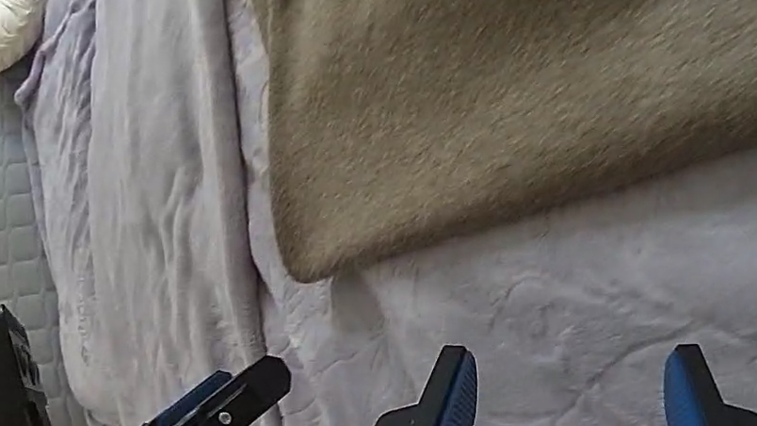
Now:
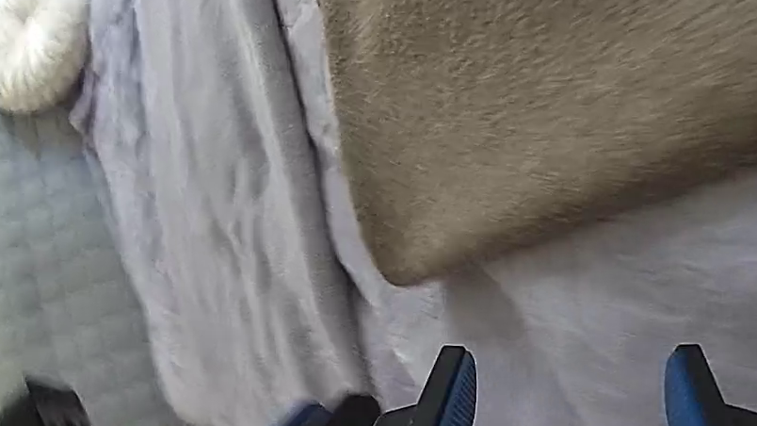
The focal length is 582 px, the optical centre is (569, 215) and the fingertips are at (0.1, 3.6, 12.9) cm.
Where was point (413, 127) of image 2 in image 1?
[323, 163]
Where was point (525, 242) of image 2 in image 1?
[386, 254]
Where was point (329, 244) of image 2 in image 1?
[246, 246]
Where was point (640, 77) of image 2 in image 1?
[466, 153]
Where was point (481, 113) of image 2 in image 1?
[370, 161]
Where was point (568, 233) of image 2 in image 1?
[413, 250]
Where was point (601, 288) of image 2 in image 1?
[433, 291]
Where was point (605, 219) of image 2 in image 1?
[439, 243]
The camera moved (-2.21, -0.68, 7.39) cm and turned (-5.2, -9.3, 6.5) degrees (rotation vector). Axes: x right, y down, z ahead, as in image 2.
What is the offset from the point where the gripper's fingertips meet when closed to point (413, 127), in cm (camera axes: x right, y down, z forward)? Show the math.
In image 1: (323, 163)
Lens distortion: too large to triangulate
Depth by eye ~ 18.9 cm
Right of the camera = (x - centre x) * depth / focal length = (413 - 569) * 18.9 / 582 = -5.1 cm
Down from the camera = (y - centre y) * depth / focal length = (127 - 215) * 18.9 / 582 = -2.9 cm
From the fingertips = (right, down, depth) - fingertips = (-5.1, -2.9, 18.9) - (0.1, 3.6, 12.9) = (-5.2, -6.5, 6.0) cm
If I closed now, would that point be between the fingertips? no
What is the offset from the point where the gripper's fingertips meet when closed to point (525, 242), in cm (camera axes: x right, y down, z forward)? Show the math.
In image 1: (386, 254)
Lens distortion: too large to triangulate
Depth by eye ~ 16.1 cm
Right of the camera = (x - centre x) * depth / focal length = (525 - 569) * 16.1 / 582 = -1.2 cm
Down from the camera = (y - centre y) * depth / focal length = (242 - 215) * 16.1 / 582 = 0.7 cm
From the fingertips = (right, down, depth) - fingertips = (-1.2, 0.7, 16.1) - (0.1, 3.6, 12.9) = (-1.3, -2.9, 3.2) cm
If I closed now, would that point be between the fingertips? no
